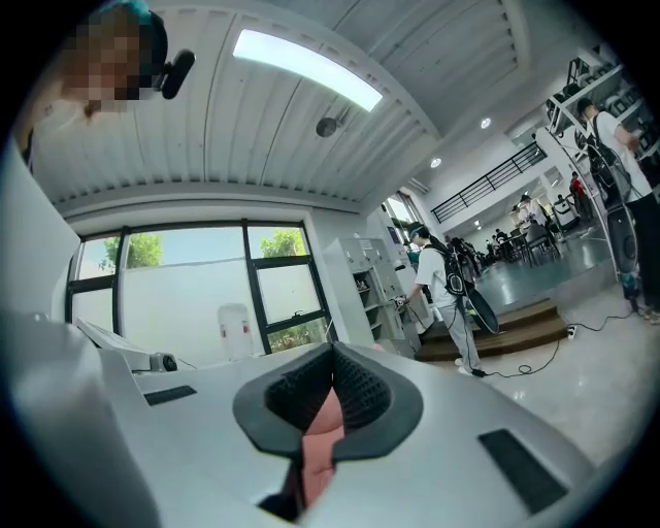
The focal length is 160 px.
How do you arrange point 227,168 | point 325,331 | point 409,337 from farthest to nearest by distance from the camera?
point 325,331 > point 409,337 > point 227,168

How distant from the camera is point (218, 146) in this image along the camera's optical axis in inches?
47.63

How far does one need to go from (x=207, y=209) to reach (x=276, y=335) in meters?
1.850

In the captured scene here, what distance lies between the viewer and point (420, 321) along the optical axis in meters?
2.104

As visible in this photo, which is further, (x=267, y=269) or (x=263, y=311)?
(x=267, y=269)

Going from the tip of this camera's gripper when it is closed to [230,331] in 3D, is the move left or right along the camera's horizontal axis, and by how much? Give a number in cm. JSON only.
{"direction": "left", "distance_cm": 86.1}

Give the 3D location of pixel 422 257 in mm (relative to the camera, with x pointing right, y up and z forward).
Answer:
(804, 84, 1329)

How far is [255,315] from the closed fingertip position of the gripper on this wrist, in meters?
1.998

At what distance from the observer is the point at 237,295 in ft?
5.728

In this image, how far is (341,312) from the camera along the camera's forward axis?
6.625 ft

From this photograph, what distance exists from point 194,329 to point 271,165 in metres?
2.202

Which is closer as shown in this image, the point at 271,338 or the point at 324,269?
the point at 271,338

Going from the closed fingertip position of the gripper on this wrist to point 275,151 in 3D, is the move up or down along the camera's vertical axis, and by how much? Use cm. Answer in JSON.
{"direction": "up", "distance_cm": 143.7}

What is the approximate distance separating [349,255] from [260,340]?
59.22 inches

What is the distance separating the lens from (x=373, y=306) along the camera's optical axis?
179.1cm

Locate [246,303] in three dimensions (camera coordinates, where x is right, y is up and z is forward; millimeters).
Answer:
(-1091, -464, 1766)

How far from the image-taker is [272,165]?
5.699 feet

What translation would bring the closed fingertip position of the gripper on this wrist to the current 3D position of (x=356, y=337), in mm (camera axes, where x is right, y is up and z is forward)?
(274, -838, 1736)

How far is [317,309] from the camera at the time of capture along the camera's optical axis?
2.214 m

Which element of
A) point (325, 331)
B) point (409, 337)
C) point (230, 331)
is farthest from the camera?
point (325, 331)

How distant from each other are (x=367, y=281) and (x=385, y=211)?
8.739 feet

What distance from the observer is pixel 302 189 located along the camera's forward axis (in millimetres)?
2333

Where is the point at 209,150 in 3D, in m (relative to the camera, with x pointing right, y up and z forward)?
(-1.361, 1.269, 1.190)

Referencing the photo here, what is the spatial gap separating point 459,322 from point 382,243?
1.523m

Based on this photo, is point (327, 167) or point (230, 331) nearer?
point (230, 331)

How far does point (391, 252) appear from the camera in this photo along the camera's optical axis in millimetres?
3210

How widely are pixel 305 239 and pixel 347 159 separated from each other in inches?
55.07
